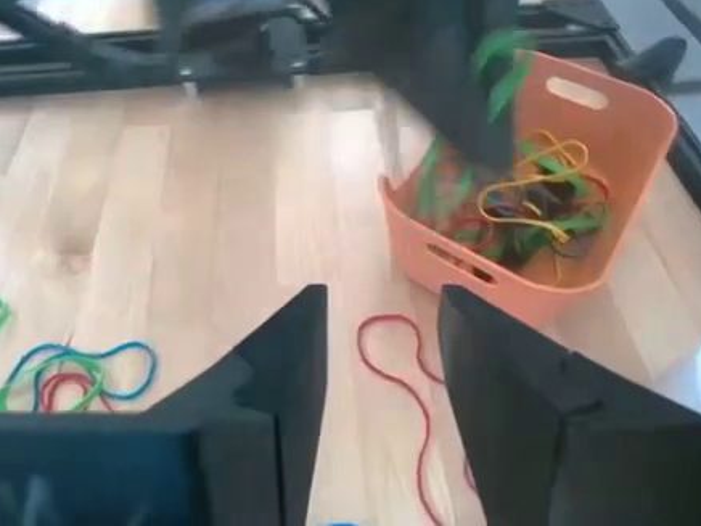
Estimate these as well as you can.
the orange bin at (x=526, y=189) lateral side	Right.
gripper advance to level with the orange bin at (x=526, y=189)	28.2 centimeters.
